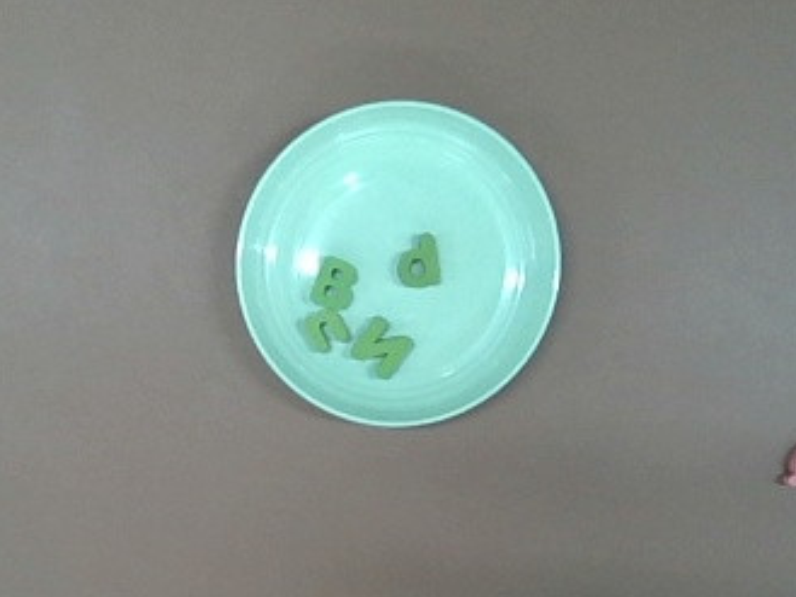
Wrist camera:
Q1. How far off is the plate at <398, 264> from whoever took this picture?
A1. approx. 599 millimeters

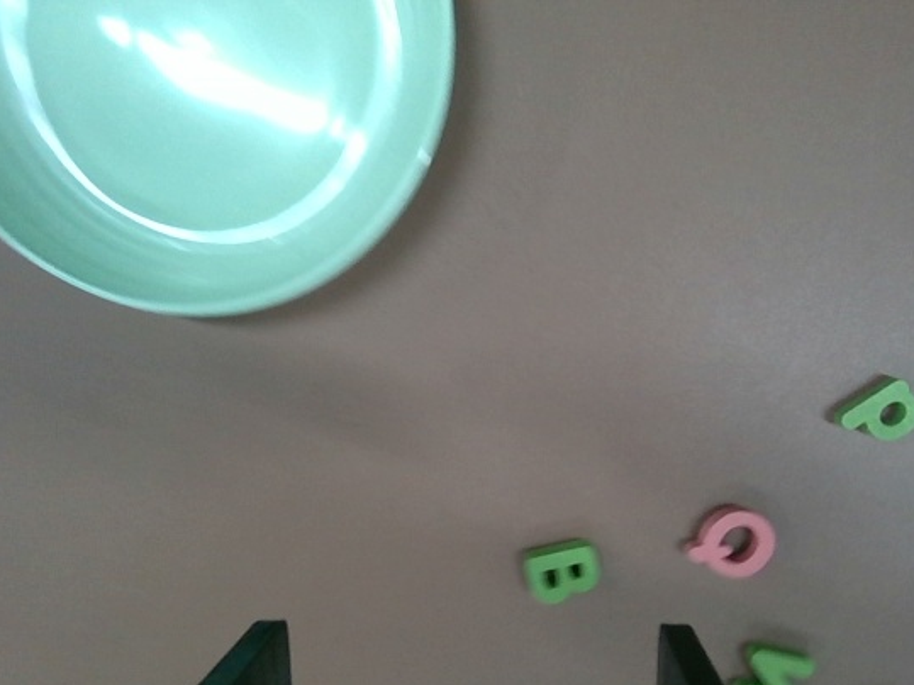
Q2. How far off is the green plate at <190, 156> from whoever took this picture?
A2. approx. 258 millimeters

